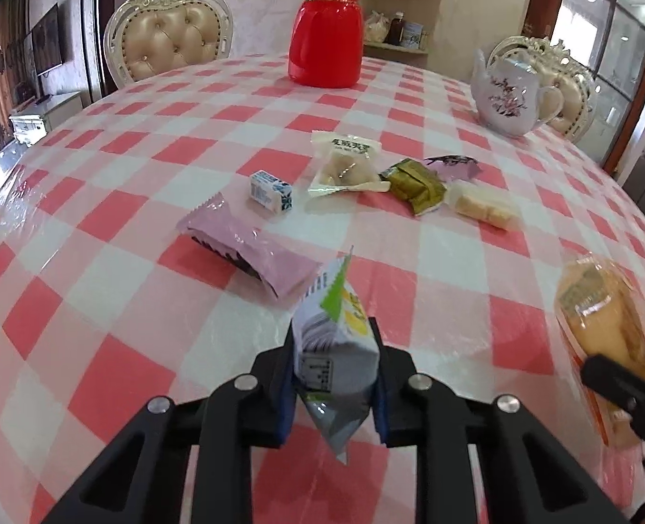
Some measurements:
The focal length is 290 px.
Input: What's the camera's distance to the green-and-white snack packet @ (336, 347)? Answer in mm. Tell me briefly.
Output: Somewhere near 78mm.
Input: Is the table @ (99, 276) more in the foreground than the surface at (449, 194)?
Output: Yes.
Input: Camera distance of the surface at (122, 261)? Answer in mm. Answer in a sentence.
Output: Its depth is about 172mm.
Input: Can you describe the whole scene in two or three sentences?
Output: A black gripper holds a small packet above a round table covered with a checked cloth under clear plastic. Several wrapped snacks, a small carton, a red container and a white floral teapot are spread over the table. Ornate tufted chairs stand behind it, with shelves and a glass-paned door in the background.
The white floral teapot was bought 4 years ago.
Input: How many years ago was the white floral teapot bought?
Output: 4 years ago
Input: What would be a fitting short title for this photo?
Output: Gripper over a checked tablecloth
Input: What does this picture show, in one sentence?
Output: It shows a black two-jawed gripper grasping a small packet over a dining table scattered with wrapped snacks.
